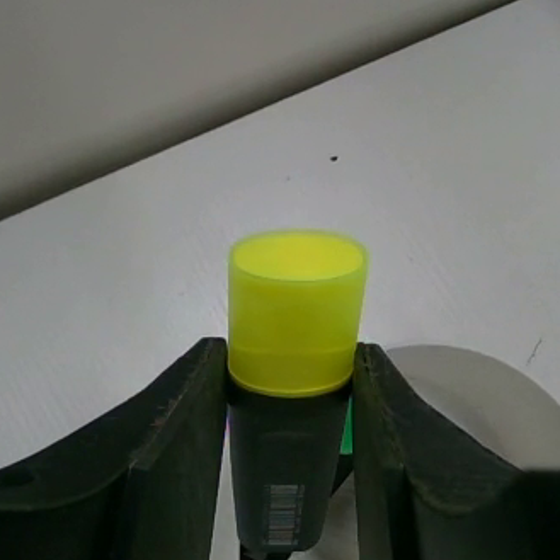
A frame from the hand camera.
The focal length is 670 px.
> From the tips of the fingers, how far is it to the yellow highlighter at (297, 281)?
3.5 cm.
